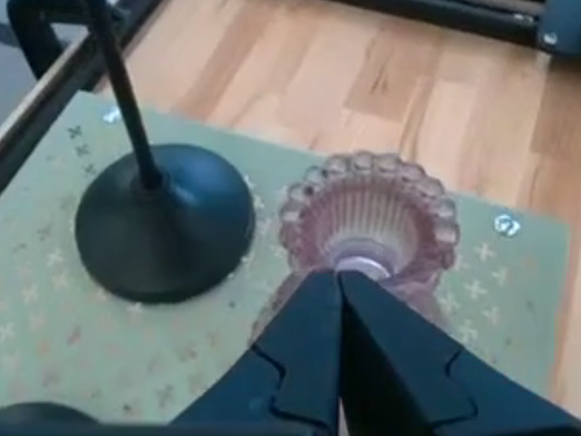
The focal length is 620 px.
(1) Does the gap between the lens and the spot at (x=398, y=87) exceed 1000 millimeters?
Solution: No
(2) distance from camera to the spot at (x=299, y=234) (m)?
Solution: 0.135 meters
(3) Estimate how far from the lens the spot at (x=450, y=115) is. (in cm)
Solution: 46.9 centimeters
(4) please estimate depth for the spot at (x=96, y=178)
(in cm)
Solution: 24.6 centimeters
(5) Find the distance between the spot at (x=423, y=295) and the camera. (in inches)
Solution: 5.1 inches
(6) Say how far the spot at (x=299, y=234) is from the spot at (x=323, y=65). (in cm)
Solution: 38.5 centimeters
